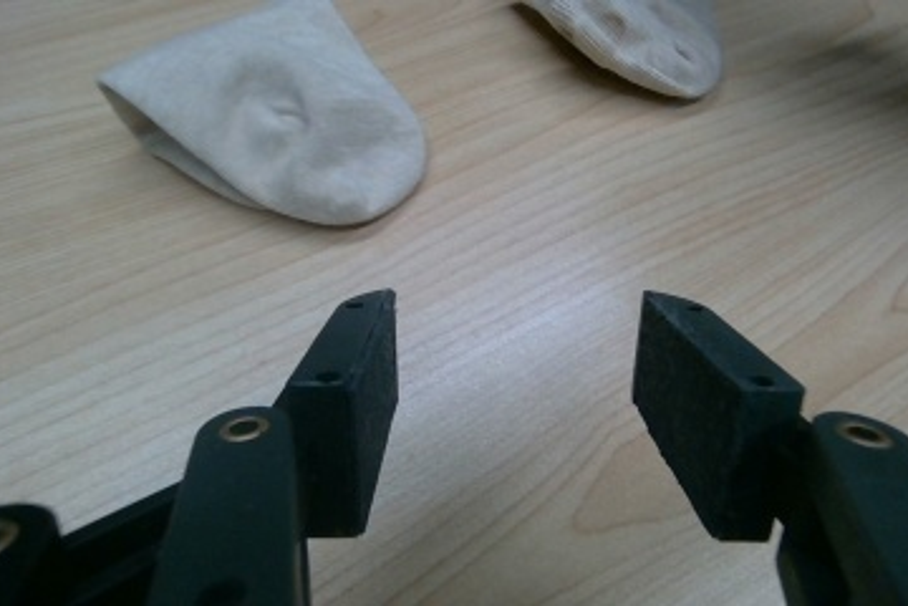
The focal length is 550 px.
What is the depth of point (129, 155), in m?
0.192
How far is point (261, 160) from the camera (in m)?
0.172
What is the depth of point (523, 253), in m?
0.178
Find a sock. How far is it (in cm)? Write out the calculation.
Location: (258, 102)
Opposite edges: (203, 31), (347, 223)
Span in the image = sqrt((347 - 203)^2 + (223 - 31)^2) = 240 px
Actual span: about 7.8 cm
Depth = focal length * actual span / span in the image = 550 * 7.8 / 240 = 17.9 cm
